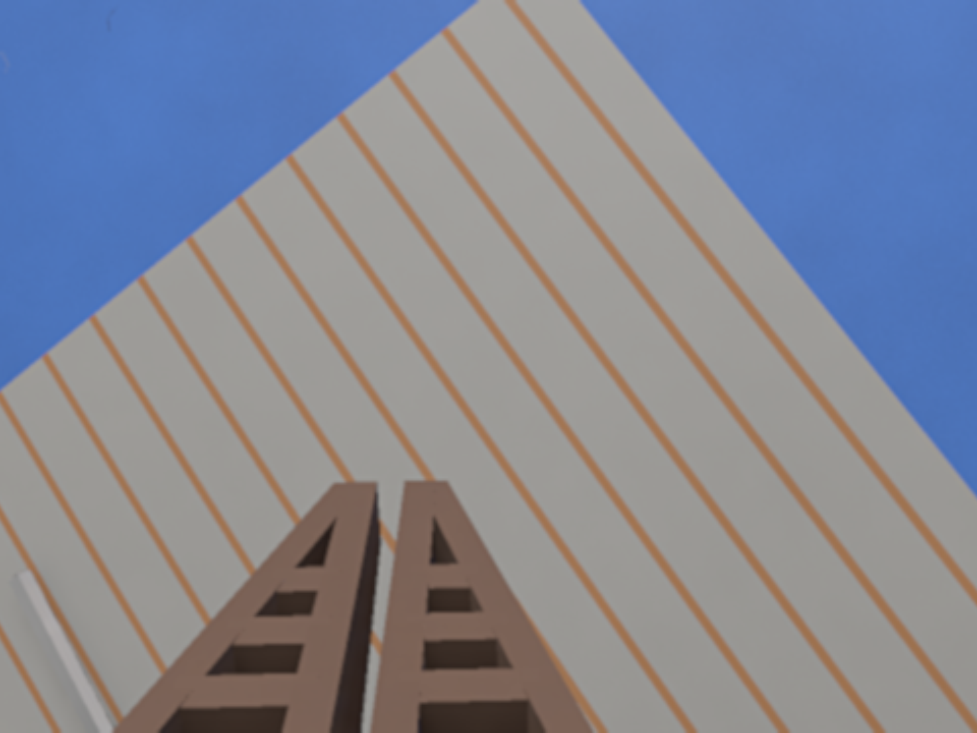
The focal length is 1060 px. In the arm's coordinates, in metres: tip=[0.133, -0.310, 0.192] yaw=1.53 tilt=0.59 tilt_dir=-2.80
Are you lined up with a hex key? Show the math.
Hex key: at (60, 652)
Spot straight below the gripper: (563, 483)
Gap right in the picture ≈ -0.120 m
Gap up in the picture ≈ -0.038 m
Picture right, in the arm's axes = (cos(yaw), sin(yaw)) = (cos(1.53), sin(1.53)) = (0.041, 0.999)
Picture up, in the arm's axes = (-sin(yaw), cos(yaw)) = (-0.999, 0.041)
Move = gap right · picture right + gap up · picture up = -0.120 · (0.041, 0.999) + (-0.038) · (-0.999, 0.041) = (0.033, -0.121) m
Goal = tip + move = (0.133, -0.310) + (0.033, -0.121) = (0.166, -0.431) m
Distance to move = √(0.033² + (-0.121)²) = 0.125 m
Lined up (within 0.02 m)? 0.125 ≥ 0.02, so no
